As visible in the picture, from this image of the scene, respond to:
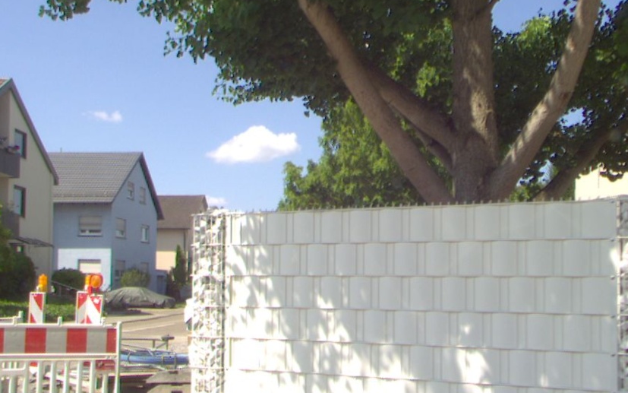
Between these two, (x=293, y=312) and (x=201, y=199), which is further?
(x=201, y=199)

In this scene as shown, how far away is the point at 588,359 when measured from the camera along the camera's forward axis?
3.99 metres

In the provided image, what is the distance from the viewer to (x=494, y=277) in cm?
429

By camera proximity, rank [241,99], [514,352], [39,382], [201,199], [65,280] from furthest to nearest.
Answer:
[201,199] > [65,280] > [39,382] > [241,99] > [514,352]

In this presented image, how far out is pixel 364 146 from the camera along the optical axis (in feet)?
107

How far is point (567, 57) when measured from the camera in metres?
5.06

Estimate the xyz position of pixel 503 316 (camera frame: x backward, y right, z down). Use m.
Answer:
(-4.23, 1.10, 0.67)

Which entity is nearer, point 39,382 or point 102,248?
point 39,382

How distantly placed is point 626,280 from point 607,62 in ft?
13.3

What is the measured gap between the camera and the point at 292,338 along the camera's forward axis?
4.80 meters

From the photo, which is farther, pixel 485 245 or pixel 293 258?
pixel 293 258

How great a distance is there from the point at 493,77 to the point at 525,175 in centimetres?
87

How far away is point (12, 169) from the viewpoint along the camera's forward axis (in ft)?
116

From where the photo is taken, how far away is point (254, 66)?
484 centimetres

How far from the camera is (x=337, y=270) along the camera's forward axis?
4.73 metres

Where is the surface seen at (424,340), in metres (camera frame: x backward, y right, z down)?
(-4.43, 0.66, 0.83)

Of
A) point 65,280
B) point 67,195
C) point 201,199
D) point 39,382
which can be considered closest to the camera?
point 39,382

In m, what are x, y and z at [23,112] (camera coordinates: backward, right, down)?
(-37.82, -14.39, -3.98)

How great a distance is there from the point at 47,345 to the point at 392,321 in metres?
4.52

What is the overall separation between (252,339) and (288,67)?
5.68ft

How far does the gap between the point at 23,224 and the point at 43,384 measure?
29.7 metres

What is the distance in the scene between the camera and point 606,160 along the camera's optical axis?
22.5 ft

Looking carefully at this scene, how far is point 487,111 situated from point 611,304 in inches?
87.2
